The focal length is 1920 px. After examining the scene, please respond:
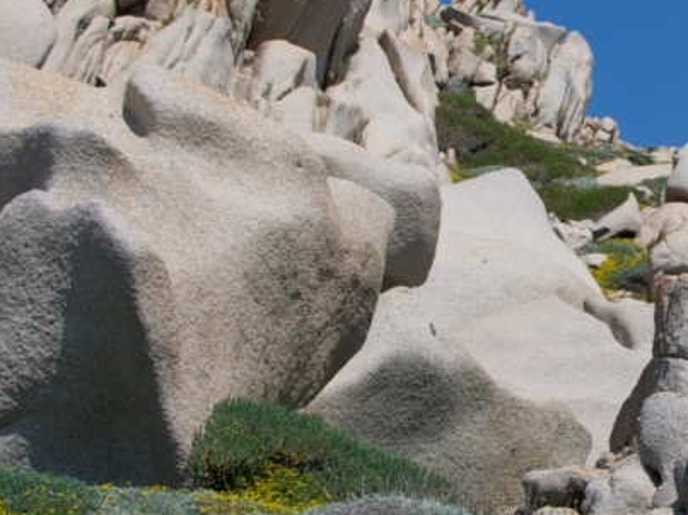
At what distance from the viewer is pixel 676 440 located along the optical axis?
1623cm

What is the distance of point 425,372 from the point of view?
17.8 metres

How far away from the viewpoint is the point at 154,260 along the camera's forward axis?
15436mm

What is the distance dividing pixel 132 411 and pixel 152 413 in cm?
21

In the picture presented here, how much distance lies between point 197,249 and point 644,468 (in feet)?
13.9

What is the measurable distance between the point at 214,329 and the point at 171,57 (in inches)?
651

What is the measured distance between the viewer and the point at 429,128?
129ft

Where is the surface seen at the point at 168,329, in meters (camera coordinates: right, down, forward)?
(-1.35, 0.57, 15.59)

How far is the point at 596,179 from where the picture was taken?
67.8m

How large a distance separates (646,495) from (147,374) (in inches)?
165

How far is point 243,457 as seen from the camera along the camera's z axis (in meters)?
15.7

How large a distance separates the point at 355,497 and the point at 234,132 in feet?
11.8

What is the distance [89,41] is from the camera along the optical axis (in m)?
31.8

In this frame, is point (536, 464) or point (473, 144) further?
point (473, 144)

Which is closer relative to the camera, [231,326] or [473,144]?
[231,326]

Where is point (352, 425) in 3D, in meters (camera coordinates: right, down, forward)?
(0.09, 1.52, 17.65)

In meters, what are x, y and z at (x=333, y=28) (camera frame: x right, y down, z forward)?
(-0.18, -4.50, 38.09)

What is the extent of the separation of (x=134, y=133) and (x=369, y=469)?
3469 millimetres

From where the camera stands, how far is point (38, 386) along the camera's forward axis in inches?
623

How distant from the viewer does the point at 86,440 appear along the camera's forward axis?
632 inches
